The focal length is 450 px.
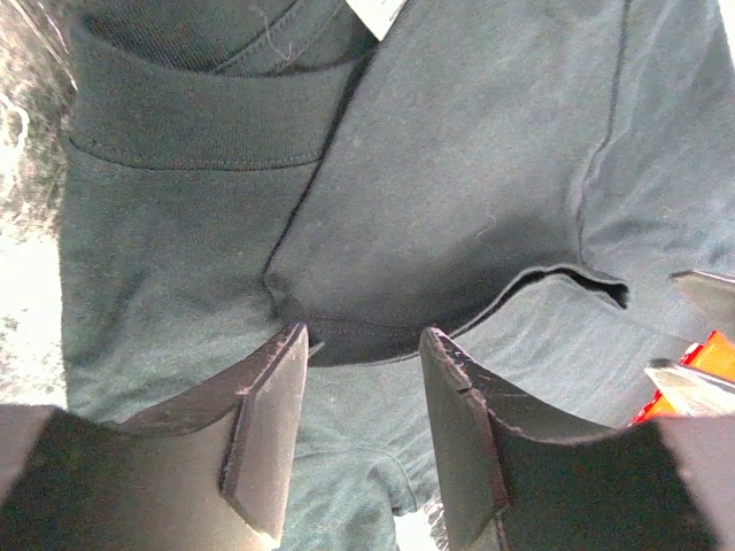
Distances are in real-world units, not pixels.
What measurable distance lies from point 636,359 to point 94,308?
1.541 ft

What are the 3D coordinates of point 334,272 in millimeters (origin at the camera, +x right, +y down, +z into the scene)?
(-13, -3, 174)

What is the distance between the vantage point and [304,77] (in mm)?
129

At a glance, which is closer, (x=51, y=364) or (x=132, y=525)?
(x=132, y=525)

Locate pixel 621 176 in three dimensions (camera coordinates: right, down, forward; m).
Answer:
(0.144, -0.059, 0.252)

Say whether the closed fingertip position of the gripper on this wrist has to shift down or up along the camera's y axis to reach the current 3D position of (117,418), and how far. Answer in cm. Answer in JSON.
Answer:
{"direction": "down", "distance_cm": 3.0}

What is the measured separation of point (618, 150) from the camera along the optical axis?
0.238m

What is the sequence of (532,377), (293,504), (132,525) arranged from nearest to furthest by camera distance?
(132,525), (293,504), (532,377)

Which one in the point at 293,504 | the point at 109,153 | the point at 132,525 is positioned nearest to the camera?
the point at 132,525

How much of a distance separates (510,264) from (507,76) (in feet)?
0.314

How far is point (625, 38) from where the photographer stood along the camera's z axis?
19.4cm

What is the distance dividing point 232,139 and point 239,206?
20 millimetres

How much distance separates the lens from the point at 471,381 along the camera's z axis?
0.096 meters

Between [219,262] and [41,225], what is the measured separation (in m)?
0.048

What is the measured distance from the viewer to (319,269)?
169mm

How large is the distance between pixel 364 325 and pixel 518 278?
0.091m

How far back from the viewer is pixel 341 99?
0.457 ft

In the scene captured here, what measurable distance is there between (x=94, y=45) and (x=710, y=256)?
19.22 inches

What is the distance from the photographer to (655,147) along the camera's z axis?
0.259 meters

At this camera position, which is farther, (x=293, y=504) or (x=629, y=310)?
(x=629, y=310)

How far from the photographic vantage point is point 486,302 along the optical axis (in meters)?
0.233

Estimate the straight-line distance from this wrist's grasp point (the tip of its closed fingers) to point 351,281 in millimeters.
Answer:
37

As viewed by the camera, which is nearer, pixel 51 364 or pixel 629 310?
pixel 51 364

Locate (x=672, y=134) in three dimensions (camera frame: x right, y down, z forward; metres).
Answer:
(0.180, -0.086, 0.262)

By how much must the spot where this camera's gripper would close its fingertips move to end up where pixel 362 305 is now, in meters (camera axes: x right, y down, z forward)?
(-0.001, -0.008, 0.042)

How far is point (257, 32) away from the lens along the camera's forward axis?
0.388ft

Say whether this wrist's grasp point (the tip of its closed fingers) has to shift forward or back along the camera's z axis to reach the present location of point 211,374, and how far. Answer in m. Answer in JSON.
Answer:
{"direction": "forward", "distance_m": 0.020}
